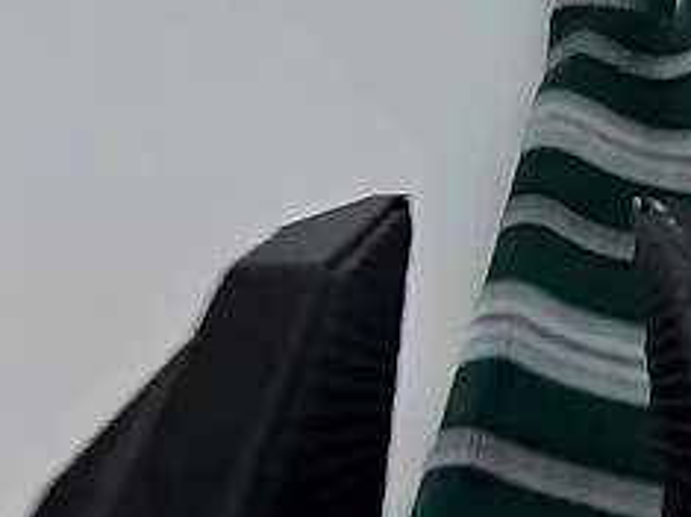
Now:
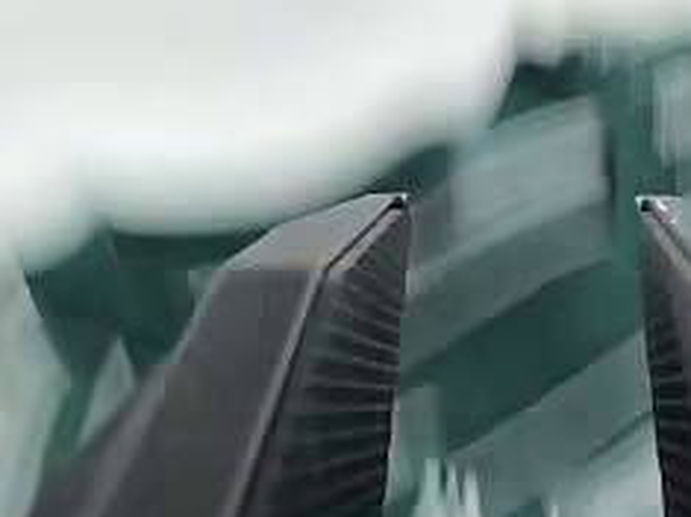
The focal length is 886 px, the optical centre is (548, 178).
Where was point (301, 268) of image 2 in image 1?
on the gripper
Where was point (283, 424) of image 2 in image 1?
on the gripper
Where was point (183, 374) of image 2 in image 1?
on the gripper
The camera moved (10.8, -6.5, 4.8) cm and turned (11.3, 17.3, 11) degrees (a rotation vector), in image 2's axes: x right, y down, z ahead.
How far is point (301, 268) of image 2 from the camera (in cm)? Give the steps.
Same point in image 1: it moves with the camera, so can't triangulate
Estimated depth ≈ 7.2 cm
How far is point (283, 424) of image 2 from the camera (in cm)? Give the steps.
Same point in image 1: it moves with the camera, so can't triangulate
Estimated depth ≈ 6.0 cm
